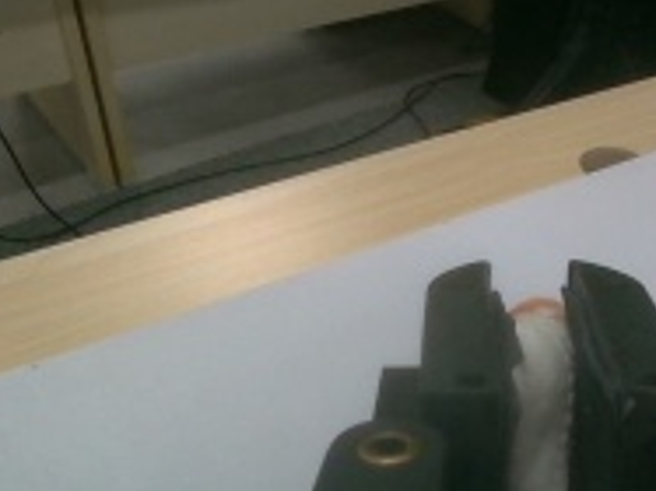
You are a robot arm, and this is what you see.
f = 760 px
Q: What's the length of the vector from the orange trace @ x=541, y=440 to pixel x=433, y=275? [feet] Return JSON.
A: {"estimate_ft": 0.9}
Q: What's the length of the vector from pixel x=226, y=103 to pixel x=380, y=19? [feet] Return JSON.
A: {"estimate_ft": 2.1}
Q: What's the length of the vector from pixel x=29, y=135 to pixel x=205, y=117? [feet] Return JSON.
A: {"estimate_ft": 1.2}
